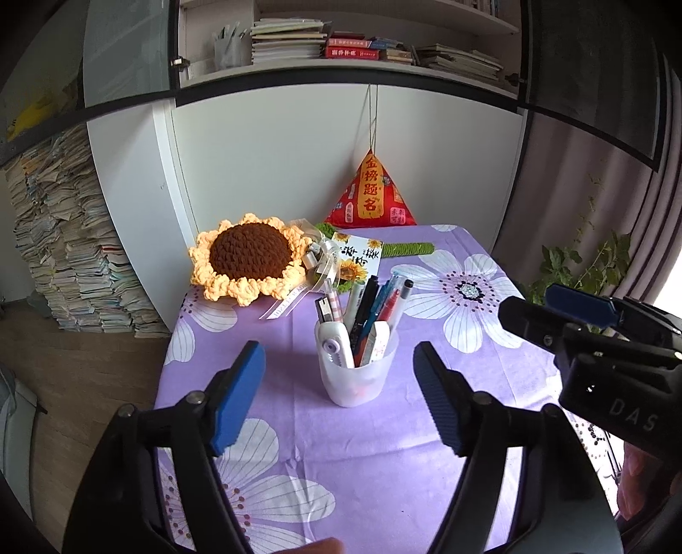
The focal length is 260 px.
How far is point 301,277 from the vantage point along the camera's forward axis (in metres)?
0.398

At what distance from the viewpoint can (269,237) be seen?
15.33 inches

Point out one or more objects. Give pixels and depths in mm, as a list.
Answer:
- purple flowered tablecloth [298, 426]: 245 mm
- translucent pen cup [356, 375]: 212 mm
- white correction tape [335, 343]: 213 mm
- red triangular pouch [371, 198]: 580 mm
- crocheted sunflower [251, 259]: 359 mm

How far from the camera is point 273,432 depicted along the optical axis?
0.235 m

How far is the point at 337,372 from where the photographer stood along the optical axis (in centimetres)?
21.1

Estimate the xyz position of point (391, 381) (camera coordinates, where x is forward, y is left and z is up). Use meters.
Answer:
(0.290, -0.059, -0.122)

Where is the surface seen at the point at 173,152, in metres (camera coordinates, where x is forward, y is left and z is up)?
(0.515, 0.437, 0.326)

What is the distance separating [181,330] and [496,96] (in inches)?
39.38

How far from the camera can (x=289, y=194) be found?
67.6 cm

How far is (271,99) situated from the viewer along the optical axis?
500 mm

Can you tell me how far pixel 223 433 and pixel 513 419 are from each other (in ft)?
0.312

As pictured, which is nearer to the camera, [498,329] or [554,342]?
[554,342]

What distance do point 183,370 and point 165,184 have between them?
484 mm

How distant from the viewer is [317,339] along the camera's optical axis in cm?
22.2

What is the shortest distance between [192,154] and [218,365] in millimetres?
544

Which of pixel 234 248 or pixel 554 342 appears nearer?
pixel 554 342

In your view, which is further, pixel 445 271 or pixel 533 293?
pixel 533 293

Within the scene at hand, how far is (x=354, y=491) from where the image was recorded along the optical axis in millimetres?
191
